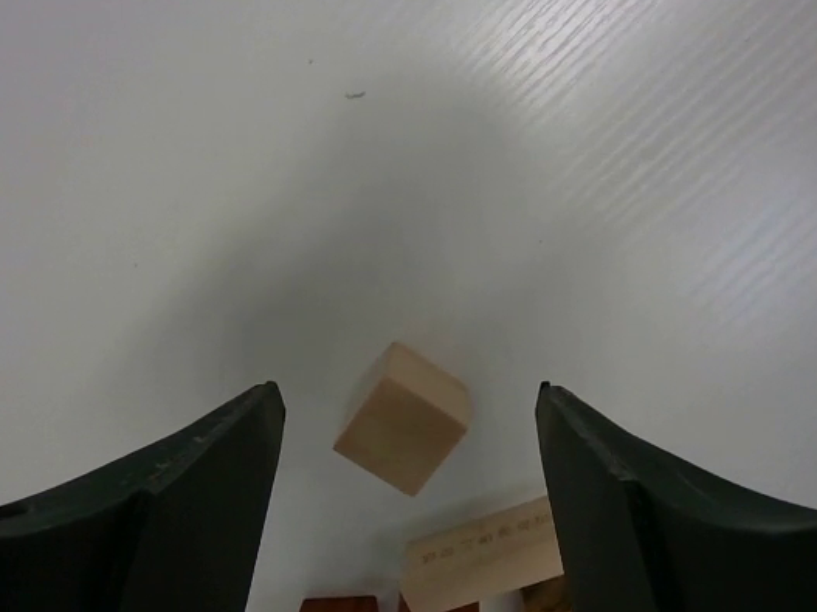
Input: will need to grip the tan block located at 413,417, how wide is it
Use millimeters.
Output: ~30 mm
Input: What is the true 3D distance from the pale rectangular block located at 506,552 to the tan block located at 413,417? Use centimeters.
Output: ~6 cm
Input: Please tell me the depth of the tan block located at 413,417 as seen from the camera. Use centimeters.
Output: ~18 cm
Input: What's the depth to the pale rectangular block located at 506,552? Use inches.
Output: ~8 in
